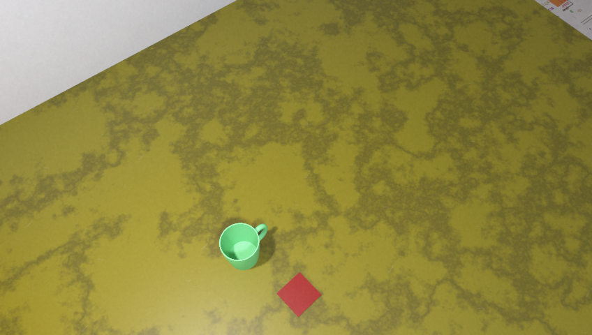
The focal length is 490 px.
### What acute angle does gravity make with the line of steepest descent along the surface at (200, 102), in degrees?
90

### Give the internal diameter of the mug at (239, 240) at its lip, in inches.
3

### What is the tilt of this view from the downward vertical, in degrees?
29

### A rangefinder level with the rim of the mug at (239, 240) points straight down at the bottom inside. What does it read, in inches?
3

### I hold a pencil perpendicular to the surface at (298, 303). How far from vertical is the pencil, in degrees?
0

